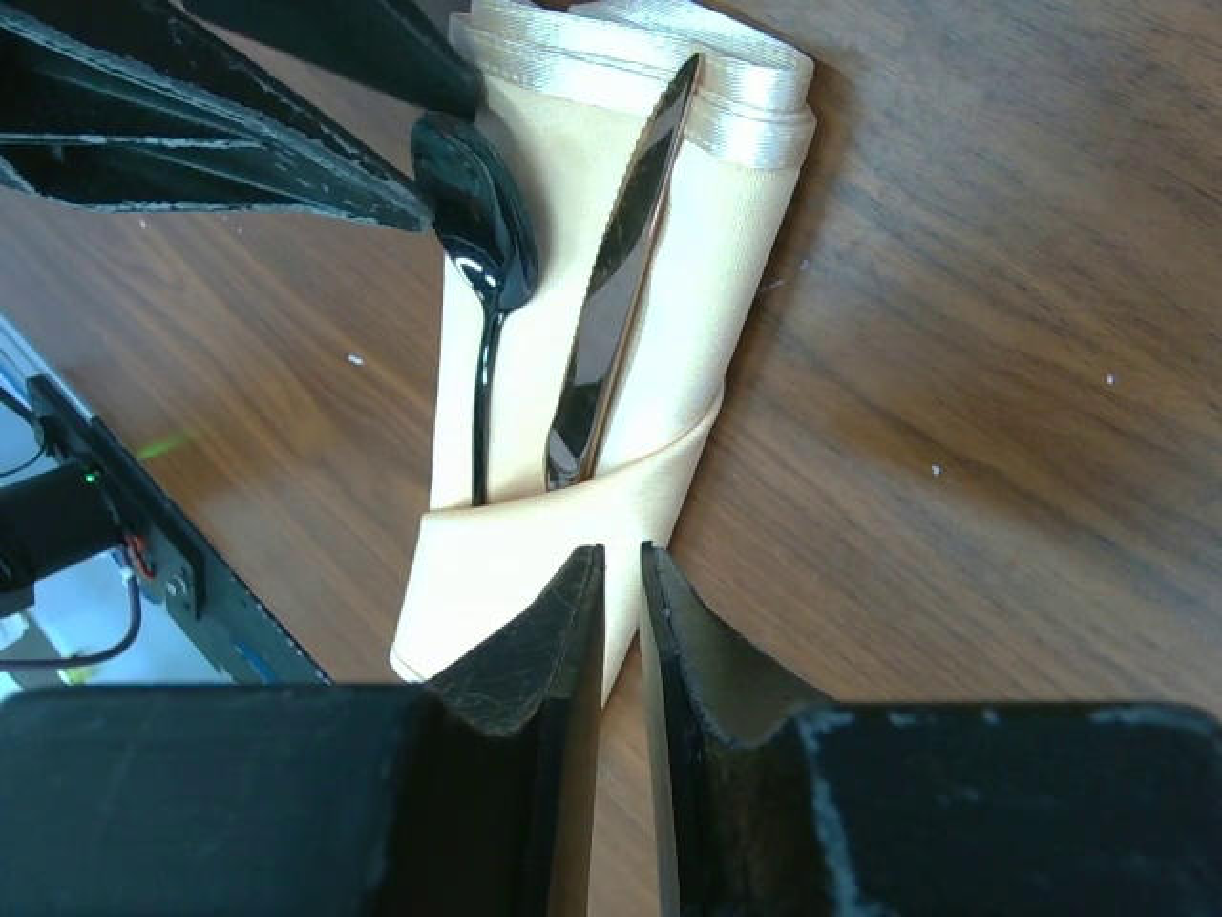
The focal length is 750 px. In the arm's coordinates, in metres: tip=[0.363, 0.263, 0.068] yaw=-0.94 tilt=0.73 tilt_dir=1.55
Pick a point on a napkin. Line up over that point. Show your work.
Napkin: at (575, 77)
Where the gripper would land: (750, 461)
Error right in the picture: about -0.038 m
Error up in the picture: about 0.087 m
Picture right, in the arm's axes = (cos(yaw), sin(yaw)) = (cos(-0.94), sin(-0.94)) = (0.590, -0.808)
Picture up, in the arm's axes = (-sin(yaw), cos(yaw)) = (0.808, 0.590)
Move = error right * picture right + error up * picture up = -0.038 * (0.590, -0.808) + 0.087 * (0.808, 0.590) = (0.048, 0.082) m
New position = tip + move = (0.363, 0.263) + (0.048, 0.082) = (0.411, 0.345) m
Distance to move = sqrt(0.048^2 + 0.082^2) = 0.095 m
Lined up before the move (within 0.02 m)? 0.095 >= 0.02, so no
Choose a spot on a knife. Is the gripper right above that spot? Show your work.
Knife: at (613, 295)
Where the gripper would land: (750, 461)
Error right in the picture: about -0.033 m
Error up in the picture: about 0.040 m
Picture right, in the arm's axes = (cos(yaw), sin(yaw)) = (cos(-0.94), sin(-0.94)) = (0.590, -0.808)
Picture up, in the arm's axes = (-sin(yaw), cos(yaw)) = (0.808, 0.590)
Move = error right * picture right + error up * picture up = -0.033 * (0.590, -0.808) + 0.040 * (0.808, 0.590) = (0.013, 0.050) m
New position = tip + move = (0.363, 0.263) + (0.013, 0.050) = (0.376, 0.313) m
Distance to move = sqrt(0.013^2 + 0.050^2) = 0.052 m
Lined up (within 0.02 m)? 0.052 >= 0.02, so no
